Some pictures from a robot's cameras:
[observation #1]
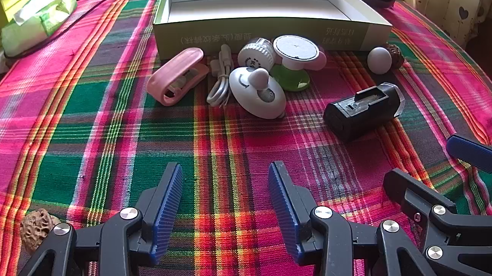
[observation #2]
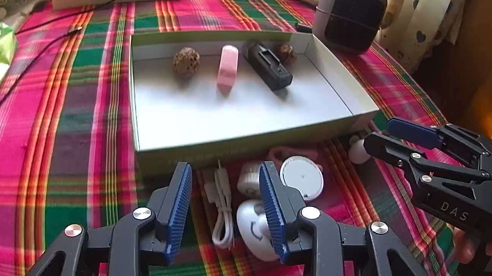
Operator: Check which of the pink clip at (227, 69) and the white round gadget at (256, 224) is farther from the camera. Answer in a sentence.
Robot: Between the pink clip at (227, 69) and the white round gadget at (256, 224), the one lying at greater depth is the pink clip.
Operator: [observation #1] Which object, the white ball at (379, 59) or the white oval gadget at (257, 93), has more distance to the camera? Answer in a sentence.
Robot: Between the white ball at (379, 59) and the white oval gadget at (257, 93), the more distant from the lens is the white ball.
